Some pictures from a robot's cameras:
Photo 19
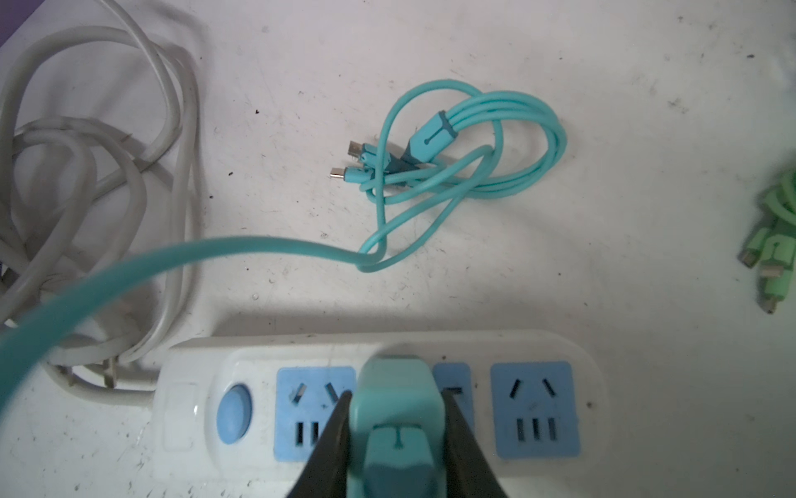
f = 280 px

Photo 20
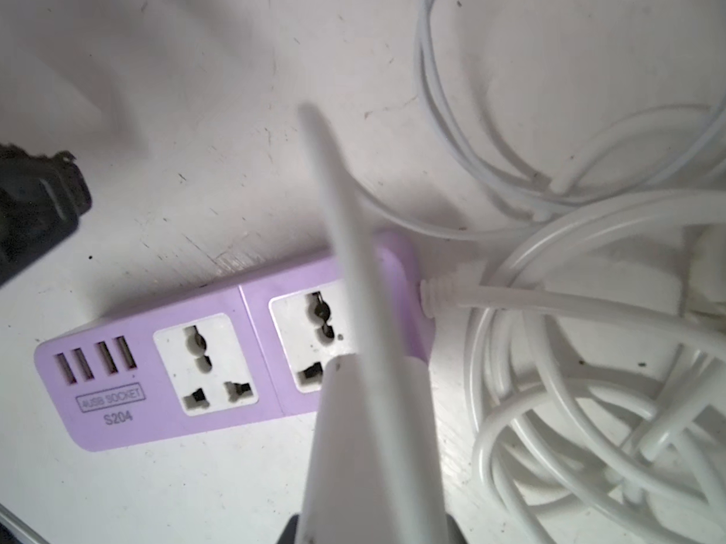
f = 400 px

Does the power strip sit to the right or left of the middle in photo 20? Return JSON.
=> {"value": "left"}
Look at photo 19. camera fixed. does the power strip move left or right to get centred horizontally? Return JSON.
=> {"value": "left"}
